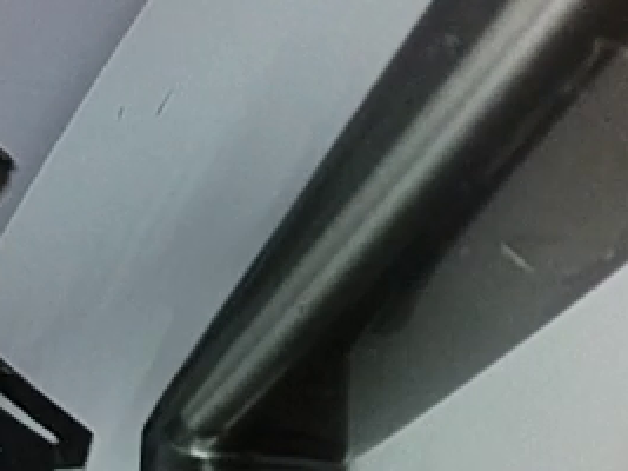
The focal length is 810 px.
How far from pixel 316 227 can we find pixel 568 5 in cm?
3.1

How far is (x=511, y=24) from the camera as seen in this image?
5.4cm

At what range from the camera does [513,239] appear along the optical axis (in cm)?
6.8

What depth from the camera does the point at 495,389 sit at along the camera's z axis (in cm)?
30.5

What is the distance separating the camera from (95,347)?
0.498 m

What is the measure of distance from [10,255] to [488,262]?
0.651m

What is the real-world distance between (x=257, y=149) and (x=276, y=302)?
1.394 feet

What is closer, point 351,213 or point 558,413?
point 351,213

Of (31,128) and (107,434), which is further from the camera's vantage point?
(31,128)

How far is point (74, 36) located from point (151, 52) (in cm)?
11.1

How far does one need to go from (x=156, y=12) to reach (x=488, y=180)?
2.343ft

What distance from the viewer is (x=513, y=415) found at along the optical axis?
0.294 meters

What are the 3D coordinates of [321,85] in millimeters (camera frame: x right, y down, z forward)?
(5, -91, 491)

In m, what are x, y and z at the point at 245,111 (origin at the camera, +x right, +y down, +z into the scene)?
(-0.044, -0.082, 0.530)

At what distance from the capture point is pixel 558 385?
0.947ft

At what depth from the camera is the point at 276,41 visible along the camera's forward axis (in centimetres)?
55.5

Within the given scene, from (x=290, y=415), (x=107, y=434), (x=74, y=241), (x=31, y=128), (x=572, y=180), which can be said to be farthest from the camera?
(x=31, y=128)

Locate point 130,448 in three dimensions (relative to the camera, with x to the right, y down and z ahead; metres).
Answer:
(-0.100, 0.116, 0.423)

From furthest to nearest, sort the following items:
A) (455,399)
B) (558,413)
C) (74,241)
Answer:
(74,241) → (455,399) → (558,413)

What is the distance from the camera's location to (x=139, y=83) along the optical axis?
66.5 cm

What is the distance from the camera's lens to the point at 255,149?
0.501m

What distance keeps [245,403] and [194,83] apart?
1.768ft

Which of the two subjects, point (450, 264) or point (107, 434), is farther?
point (107, 434)
